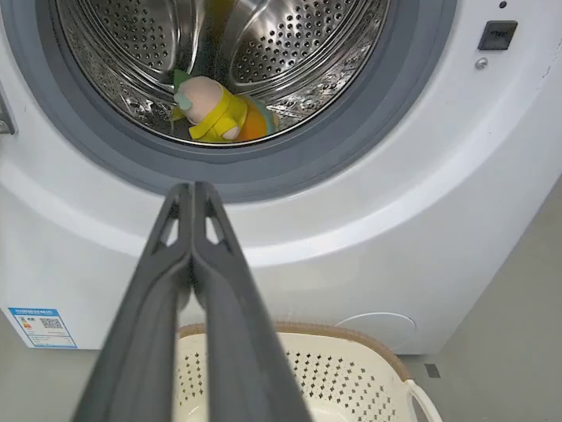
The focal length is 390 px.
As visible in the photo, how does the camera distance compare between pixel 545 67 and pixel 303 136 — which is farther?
pixel 303 136

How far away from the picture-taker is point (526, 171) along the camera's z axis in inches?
15.61

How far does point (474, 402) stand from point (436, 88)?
48.2 centimetres

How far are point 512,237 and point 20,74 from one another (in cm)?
51.6

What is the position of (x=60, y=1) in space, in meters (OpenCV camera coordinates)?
(-0.196, -0.189, 0.309)

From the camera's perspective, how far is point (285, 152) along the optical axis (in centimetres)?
41.7

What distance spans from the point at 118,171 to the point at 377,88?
261 mm

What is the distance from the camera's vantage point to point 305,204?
422mm

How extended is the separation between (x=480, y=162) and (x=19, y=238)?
484mm

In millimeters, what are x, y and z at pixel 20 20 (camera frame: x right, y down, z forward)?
(-207, -154, 270)

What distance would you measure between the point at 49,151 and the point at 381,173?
1.095ft

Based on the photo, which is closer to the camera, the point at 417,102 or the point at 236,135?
the point at 417,102

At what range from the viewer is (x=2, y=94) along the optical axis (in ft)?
0.997

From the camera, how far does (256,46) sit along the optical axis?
1.859 feet

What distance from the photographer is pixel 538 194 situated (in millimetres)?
418

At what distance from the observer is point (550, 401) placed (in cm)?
62.9

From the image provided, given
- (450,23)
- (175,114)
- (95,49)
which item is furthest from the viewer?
(175,114)

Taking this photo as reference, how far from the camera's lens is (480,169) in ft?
1.276

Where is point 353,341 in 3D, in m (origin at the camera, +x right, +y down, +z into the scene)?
(0.084, 0.156, 0.495)

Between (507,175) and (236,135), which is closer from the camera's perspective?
(507,175)

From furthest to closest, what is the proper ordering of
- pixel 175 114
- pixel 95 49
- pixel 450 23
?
pixel 175 114 > pixel 95 49 > pixel 450 23

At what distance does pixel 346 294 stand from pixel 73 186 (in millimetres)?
343

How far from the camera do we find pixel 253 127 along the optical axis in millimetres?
526
